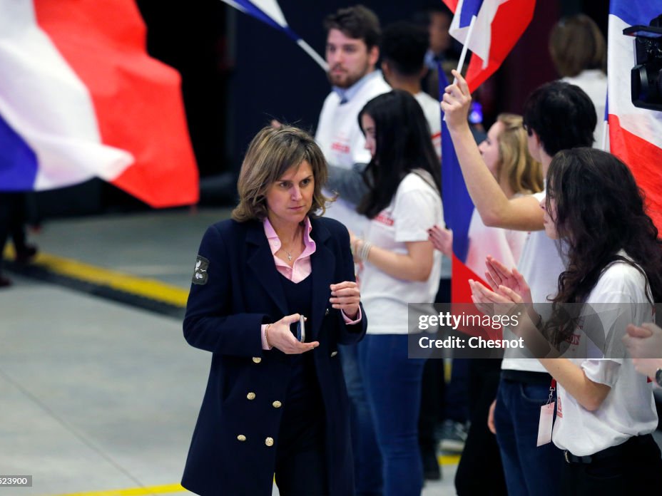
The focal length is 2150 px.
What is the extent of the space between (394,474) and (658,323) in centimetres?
294

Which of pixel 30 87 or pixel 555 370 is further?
pixel 30 87

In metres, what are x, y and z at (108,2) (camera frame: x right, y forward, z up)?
(-1.06, 10.25, 1.17)

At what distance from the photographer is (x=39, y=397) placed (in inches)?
542

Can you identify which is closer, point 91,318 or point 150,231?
point 91,318

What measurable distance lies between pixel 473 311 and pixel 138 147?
6.47 feet

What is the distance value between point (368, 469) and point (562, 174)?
3.66 m

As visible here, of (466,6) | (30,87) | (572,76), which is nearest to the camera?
(466,6)

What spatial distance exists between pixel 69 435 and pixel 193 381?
256cm

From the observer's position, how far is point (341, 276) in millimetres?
7059

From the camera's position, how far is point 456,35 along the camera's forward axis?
8.27m

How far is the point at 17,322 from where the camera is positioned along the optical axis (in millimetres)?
18007

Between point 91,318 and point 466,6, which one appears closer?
point 466,6

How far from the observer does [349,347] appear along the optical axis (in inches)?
388

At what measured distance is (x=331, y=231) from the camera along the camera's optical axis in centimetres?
712

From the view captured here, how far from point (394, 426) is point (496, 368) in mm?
516

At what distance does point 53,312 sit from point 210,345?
41.0 ft

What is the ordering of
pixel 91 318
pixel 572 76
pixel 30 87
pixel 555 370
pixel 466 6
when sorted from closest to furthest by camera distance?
pixel 555 370
pixel 466 6
pixel 30 87
pixel 572 76
pixel 91 318

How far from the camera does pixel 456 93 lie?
7.60 m

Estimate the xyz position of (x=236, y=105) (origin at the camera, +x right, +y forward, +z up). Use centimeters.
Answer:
(-135, 3086, 204)

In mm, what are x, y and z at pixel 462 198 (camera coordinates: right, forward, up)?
(532, 8710, 200)

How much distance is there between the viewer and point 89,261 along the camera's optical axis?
23788 mm

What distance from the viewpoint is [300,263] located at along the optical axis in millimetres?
6950
